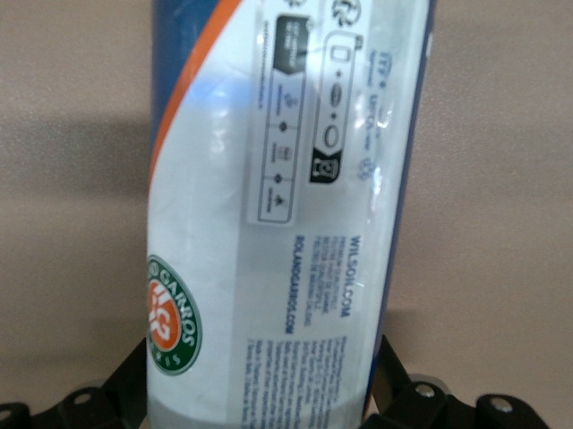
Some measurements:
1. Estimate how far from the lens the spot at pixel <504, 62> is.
129 mm.
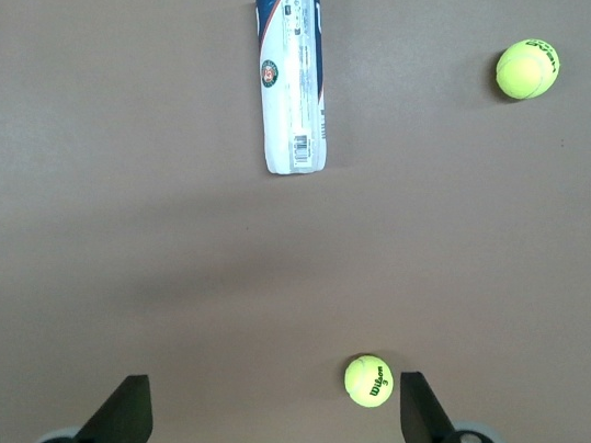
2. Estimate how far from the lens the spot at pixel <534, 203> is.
561 mm.
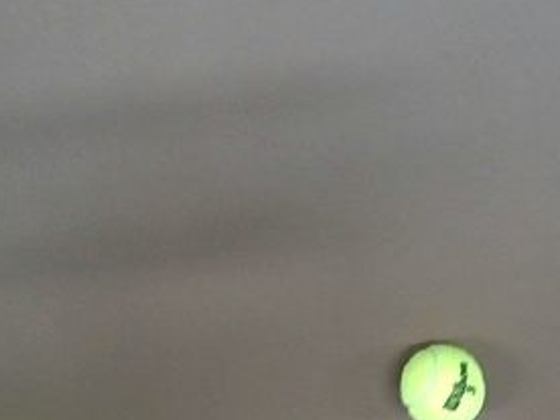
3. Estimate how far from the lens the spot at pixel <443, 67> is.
596 mm.
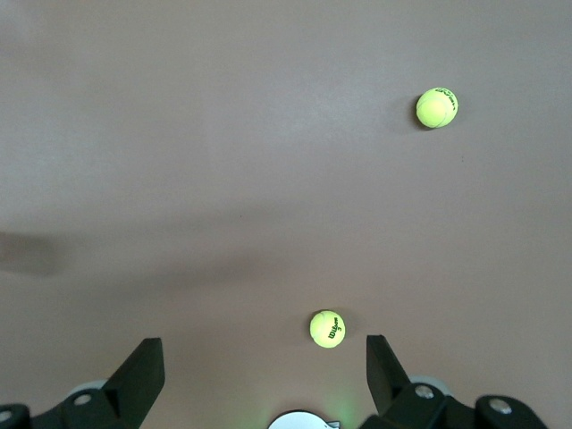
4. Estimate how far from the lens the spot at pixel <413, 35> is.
604 mm.
